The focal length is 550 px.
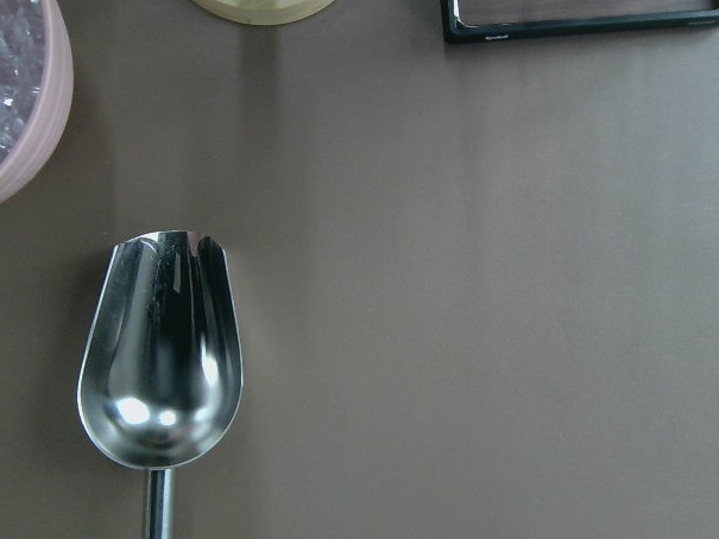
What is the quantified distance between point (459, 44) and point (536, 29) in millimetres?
52

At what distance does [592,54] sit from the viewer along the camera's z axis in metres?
0.386

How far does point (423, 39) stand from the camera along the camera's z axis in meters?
0.379

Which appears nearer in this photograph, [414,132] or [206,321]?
[206,321]

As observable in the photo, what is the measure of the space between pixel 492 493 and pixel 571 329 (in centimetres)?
12.7

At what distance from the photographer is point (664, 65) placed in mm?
389

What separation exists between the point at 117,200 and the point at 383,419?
0.766 ft

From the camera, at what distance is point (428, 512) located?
0.380 metres

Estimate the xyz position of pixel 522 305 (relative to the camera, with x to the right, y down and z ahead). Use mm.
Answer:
(114, 25, 384)

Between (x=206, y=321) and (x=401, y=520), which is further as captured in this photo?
(x=401, y=520)

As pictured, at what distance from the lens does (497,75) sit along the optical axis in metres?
0.382

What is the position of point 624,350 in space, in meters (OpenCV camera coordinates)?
(0.187, 0.058, 0.388)

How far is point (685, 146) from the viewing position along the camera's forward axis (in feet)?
1.281

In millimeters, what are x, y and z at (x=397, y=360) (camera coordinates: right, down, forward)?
(26, 63, 379)

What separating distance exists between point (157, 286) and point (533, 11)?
0.314 m

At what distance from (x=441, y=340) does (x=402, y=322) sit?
1.18 inches

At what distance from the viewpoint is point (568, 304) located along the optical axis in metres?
0.386

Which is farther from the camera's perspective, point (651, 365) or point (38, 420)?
point (651, 365)

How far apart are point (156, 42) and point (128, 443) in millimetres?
261

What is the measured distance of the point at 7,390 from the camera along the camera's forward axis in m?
0.363

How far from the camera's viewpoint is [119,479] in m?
0.367
